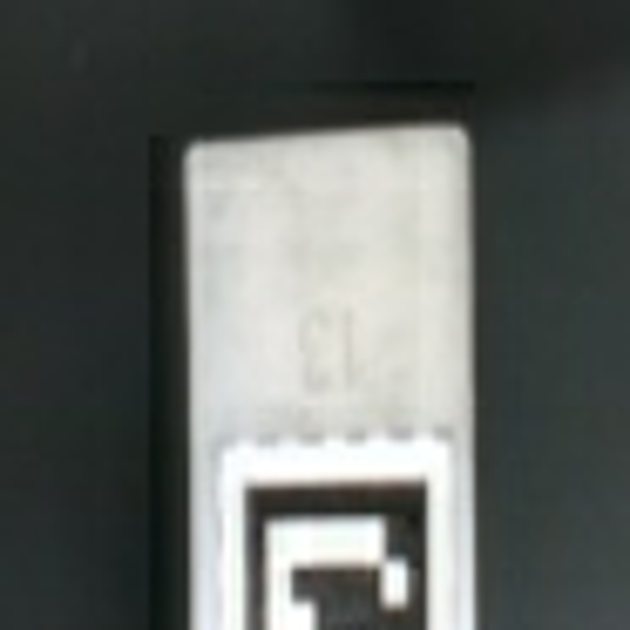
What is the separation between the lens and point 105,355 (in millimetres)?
147

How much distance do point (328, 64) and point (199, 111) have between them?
18mm

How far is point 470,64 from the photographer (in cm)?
14.3

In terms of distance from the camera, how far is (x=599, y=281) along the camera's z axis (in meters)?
0.14

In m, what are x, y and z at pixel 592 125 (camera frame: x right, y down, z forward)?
(0.037, -0.014, 0.141)

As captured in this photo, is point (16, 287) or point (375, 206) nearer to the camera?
point (375, 206)

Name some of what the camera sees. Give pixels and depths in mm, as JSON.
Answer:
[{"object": "leg", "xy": [328, 558], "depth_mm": 115}]

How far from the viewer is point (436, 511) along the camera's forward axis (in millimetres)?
114

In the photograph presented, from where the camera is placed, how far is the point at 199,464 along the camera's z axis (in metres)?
0.12

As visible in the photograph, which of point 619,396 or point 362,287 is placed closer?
point 362,287

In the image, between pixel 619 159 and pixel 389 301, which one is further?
pixel 619 159

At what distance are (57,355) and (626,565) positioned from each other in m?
0.08

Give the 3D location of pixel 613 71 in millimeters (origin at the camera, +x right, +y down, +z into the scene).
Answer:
(40, -18, 141)

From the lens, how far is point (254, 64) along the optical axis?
0.14 metres

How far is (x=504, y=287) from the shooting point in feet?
0.47

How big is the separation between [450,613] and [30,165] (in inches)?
2.75

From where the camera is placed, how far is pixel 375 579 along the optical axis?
114 millimetres

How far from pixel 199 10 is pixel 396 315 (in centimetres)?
4.7
